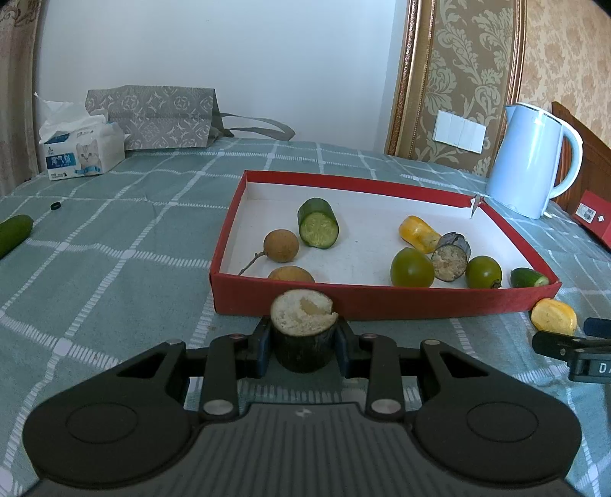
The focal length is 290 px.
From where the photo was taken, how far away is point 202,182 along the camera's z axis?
1.169 feet

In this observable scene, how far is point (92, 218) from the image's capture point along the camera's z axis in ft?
0.829

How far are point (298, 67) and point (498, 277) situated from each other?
2.353 feet

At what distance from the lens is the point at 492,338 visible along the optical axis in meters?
0.178

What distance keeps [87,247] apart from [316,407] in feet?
0.846

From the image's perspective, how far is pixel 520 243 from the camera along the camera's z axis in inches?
10.29

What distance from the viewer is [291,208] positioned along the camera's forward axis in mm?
305

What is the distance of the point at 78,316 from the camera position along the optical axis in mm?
147

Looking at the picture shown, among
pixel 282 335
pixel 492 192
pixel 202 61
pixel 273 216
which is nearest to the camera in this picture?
pixel 282 335

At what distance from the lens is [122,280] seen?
7.31 inches

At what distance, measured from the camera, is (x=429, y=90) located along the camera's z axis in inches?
24.01

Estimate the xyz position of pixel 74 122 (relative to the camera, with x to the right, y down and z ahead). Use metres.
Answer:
(-0.375, -0.218, 0.316)

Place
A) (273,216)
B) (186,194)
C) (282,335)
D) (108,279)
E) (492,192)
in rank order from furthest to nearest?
(492,192) > (186,194) > (273,216) > (108,279) > (282,335)

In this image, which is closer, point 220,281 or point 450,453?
point 450,453

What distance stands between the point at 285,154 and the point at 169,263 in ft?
1.187

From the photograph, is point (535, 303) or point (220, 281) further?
point (535, 303)

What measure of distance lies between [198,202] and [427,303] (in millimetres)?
259

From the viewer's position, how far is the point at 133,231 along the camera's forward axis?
24.2 centimetres

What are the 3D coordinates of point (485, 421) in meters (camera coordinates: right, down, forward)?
(0.042, 0.038, 0.048)

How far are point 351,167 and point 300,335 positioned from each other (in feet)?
1.388

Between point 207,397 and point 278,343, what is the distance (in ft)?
0.233

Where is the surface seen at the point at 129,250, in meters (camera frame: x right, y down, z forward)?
(-0.152, -0.004, 0.217)

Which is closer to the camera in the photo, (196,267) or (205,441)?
(205,441)
